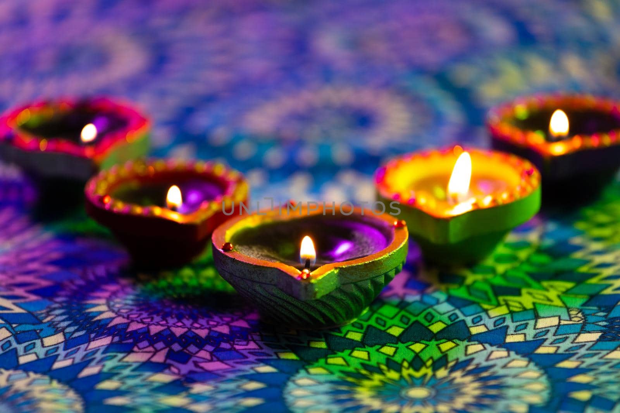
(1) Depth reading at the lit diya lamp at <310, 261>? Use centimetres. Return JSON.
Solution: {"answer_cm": 41.1}
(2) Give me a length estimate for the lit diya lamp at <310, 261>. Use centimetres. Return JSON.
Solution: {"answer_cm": 6.5}
